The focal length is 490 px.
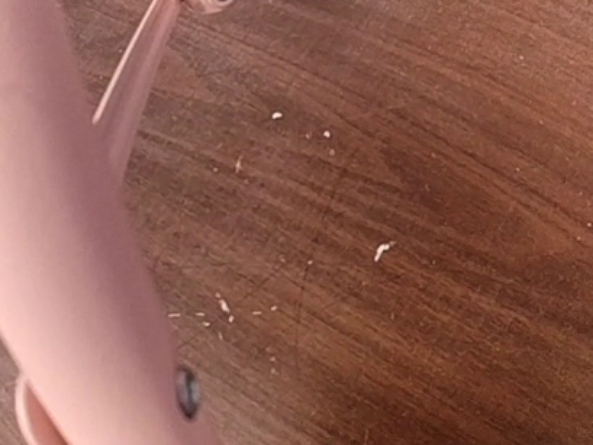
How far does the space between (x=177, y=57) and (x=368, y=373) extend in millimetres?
154

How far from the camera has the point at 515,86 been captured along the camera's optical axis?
6.95 inches

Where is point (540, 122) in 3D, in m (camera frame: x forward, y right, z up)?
(0.170, 0.093, 0.038)

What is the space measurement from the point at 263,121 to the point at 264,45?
3.9 cm

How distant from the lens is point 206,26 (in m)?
0.210

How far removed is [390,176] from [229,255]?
0.206 ft

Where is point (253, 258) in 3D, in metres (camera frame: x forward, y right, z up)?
(0.168, -0.015, -0.012)

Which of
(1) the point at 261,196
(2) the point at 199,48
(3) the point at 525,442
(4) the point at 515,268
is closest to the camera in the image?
(3) the point at 525,442

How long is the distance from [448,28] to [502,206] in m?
0.082

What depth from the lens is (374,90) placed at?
0.606ft

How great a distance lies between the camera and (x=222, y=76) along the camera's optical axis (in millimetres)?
198

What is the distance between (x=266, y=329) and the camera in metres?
0.159

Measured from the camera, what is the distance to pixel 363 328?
154 millimetres

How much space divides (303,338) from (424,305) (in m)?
0.040

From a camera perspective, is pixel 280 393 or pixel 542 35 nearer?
pixel 280 393

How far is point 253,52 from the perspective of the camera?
0.200m

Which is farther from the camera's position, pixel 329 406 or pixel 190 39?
pixel 190 39

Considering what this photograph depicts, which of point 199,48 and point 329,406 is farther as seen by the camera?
point 199,48

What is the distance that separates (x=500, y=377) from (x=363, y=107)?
0.108 meters

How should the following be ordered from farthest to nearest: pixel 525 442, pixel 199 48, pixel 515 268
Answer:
pixel 199 48, pixel 515 268, pixel 525 442

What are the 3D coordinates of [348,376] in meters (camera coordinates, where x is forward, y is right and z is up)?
(0.149, 0.017, -0.048)

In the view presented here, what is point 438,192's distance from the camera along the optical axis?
16.6cm

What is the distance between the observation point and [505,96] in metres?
0.175
